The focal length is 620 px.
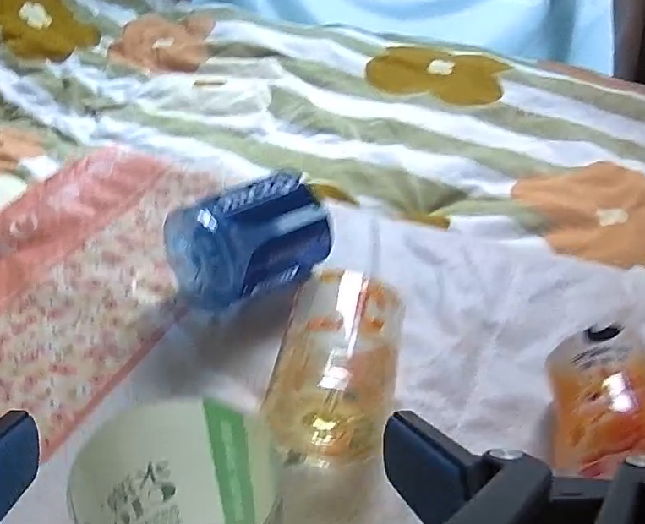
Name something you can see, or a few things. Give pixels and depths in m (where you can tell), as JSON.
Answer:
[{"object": "orange bottle", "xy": [600, 395], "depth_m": 0.262}, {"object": "pale green see-through cup", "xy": [177, 496]}, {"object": "blue cup", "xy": [249, 241], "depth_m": 0.351}, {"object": "orange-print clear cup", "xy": [334, 368]}]

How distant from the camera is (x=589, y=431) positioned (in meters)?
0.251

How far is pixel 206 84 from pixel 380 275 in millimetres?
815

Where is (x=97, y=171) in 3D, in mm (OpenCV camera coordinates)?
(-184, -76, 494)

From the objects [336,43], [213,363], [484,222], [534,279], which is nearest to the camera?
[213,363]

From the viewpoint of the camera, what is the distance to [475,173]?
2.883 ft

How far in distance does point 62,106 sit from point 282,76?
40.5 cm

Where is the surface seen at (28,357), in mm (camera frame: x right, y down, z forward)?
(-170, 56, 337)

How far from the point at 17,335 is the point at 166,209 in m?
0.159

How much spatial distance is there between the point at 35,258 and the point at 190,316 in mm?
133

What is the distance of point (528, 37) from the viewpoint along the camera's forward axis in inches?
58.37

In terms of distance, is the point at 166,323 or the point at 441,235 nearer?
the point at 166,323

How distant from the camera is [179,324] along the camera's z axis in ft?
1.201

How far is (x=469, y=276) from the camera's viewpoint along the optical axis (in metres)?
0.407

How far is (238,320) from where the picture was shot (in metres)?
0.369

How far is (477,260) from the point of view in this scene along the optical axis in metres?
0.422

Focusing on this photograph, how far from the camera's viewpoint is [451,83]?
1.083 meters

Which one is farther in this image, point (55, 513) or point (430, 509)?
point (55, 513)
